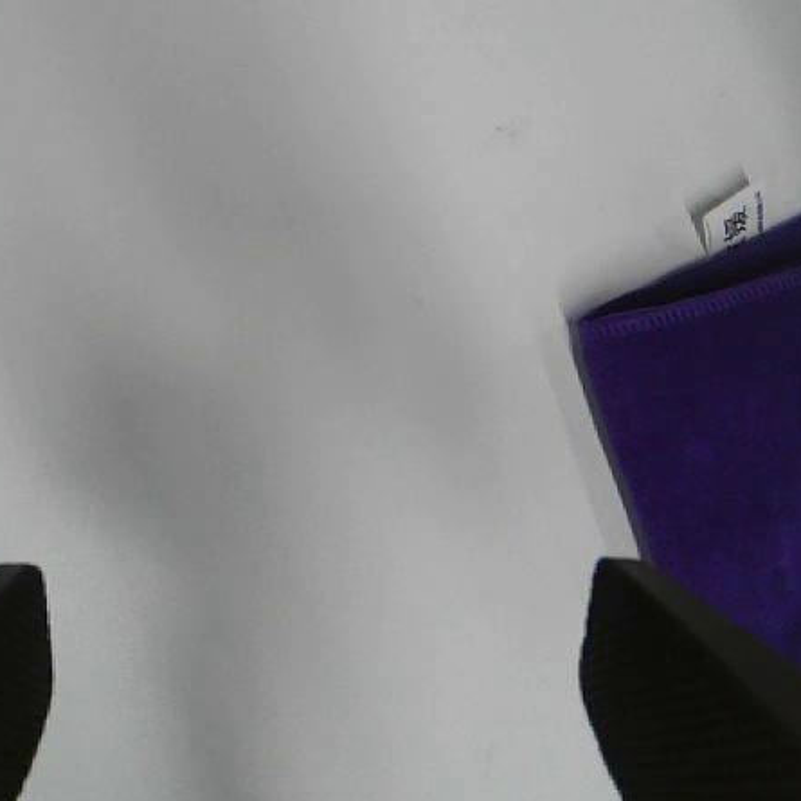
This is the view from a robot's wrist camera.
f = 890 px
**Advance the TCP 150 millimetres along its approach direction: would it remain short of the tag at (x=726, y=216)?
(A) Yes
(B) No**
A

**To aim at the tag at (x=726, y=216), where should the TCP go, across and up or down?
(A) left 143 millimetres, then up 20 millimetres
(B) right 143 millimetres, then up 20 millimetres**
B

